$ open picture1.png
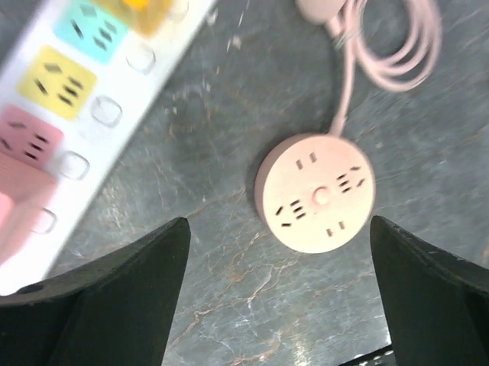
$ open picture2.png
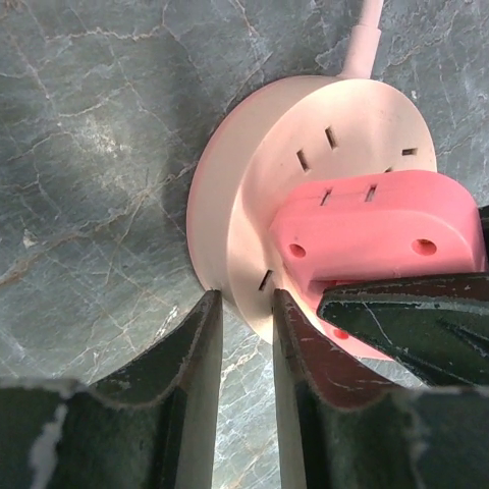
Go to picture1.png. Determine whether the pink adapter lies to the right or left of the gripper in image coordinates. Left
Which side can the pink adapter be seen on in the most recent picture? Right
